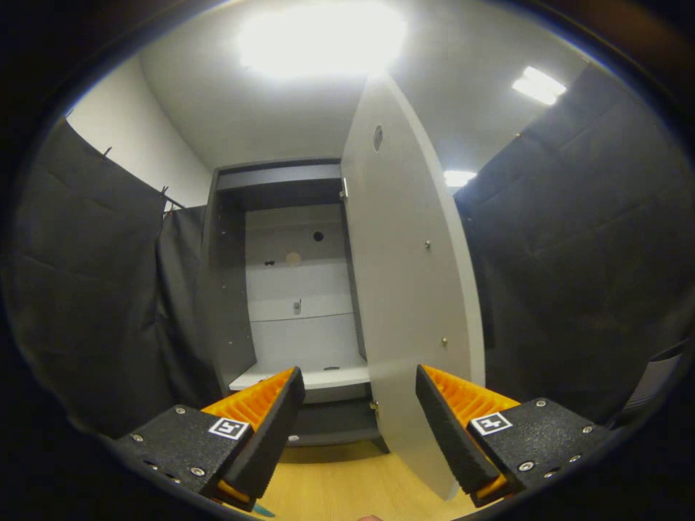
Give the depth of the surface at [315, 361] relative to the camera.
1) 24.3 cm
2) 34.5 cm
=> 1) 24.3 cm
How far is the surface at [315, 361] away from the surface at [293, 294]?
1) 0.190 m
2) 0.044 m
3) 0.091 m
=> 3) 0.091 m
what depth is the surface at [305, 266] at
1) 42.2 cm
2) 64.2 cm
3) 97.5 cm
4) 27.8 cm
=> 4) 27.8 cm
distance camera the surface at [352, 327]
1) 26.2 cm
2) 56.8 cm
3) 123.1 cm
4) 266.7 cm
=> 1) 26.2 cm
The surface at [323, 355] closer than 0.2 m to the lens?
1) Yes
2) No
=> 2) No
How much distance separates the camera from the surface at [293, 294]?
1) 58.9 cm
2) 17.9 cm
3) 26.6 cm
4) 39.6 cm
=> 3) 26.6 cm
